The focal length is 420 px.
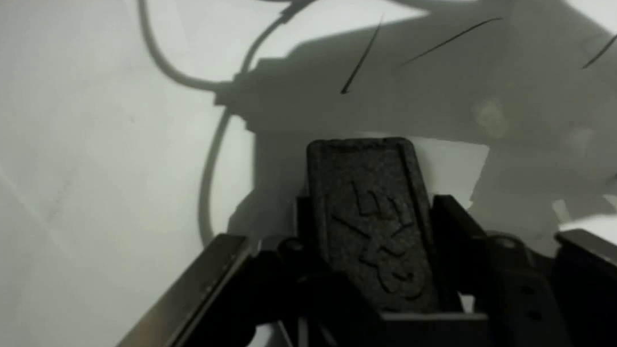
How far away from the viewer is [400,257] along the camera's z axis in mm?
150

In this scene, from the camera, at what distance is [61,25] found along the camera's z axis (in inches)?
13.26

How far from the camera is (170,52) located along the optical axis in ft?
1.044

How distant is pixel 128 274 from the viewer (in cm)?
22.7

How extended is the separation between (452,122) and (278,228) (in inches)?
5.26

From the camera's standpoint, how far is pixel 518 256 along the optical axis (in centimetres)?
11.8

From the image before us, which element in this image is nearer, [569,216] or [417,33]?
[569,216]

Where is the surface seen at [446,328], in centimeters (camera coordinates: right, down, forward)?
(3.1, 3.4, 9.3)

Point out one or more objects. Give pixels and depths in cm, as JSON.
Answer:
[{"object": "black eraser", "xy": [364, 166], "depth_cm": 17.4}]

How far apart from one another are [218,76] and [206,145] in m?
0.062

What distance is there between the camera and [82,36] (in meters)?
0.331

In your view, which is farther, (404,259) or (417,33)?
(417,33)

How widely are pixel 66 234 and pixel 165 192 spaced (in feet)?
0.196

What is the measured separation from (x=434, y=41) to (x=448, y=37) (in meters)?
0.011

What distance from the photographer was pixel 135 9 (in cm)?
34.9

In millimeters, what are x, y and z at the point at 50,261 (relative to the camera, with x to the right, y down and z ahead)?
(-144, 49, 232)

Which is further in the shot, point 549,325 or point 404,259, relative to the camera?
point 404,259

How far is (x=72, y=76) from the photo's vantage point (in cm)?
30.6
